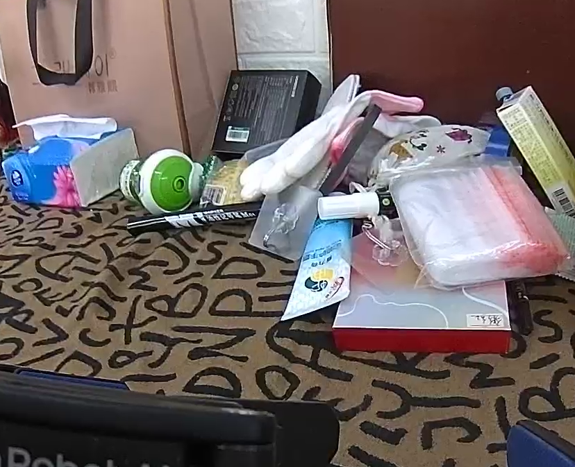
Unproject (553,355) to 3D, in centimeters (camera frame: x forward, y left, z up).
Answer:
(26.1, -15.1, -6.7)

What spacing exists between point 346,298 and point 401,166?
13.3cm

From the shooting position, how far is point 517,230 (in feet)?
0.962

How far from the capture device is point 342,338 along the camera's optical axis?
0.291m

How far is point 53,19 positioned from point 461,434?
2.020 ft

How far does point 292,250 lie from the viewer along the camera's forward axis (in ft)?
1.266

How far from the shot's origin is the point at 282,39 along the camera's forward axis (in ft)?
1.901

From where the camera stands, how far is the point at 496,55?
45.8 cm

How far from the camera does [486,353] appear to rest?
10.64 inches

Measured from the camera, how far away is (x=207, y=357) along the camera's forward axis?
29.3 centimetres

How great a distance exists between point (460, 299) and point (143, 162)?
330 millimetres

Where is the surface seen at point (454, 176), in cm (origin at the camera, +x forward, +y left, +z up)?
(35.9, -11.9, 4.3)

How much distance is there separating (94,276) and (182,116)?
0.217 m

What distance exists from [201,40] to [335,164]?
0.265 meters

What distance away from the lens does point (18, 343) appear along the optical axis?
1.080ft

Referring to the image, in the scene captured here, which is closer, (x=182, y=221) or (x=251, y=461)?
(x=251, y=461)

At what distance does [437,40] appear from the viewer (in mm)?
482

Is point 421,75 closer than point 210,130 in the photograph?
Yes

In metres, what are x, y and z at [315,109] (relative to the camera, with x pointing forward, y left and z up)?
(0.580, -0.030, 0.142)

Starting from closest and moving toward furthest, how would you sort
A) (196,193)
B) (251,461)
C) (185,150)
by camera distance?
(251,461) → (196,193) → (185,150)

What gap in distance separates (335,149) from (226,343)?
0.561 feet

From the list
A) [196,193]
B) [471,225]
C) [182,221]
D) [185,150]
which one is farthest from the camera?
[185,150]
